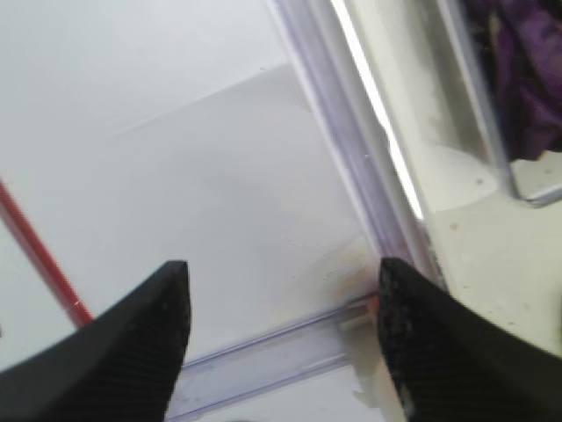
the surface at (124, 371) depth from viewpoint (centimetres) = 8
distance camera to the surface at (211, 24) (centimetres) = 19
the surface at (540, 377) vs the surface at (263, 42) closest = surface at (540, 377)
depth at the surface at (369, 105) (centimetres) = 20
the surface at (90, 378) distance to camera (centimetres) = 6
